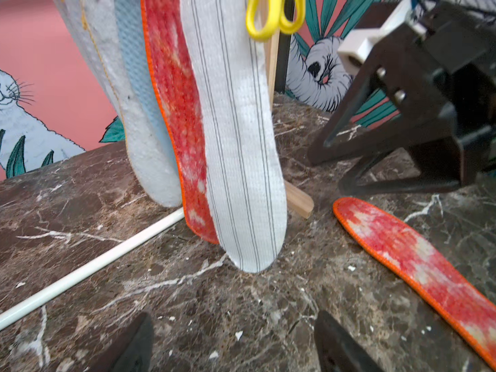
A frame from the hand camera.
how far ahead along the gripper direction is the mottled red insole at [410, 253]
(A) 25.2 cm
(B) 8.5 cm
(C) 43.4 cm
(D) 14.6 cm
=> D
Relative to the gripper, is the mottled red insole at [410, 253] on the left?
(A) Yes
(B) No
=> B
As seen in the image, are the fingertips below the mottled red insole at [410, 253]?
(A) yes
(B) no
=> A
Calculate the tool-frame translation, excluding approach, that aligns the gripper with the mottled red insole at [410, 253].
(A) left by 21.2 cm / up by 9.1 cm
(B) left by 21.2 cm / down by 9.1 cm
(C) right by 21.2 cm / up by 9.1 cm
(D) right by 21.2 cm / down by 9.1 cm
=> D
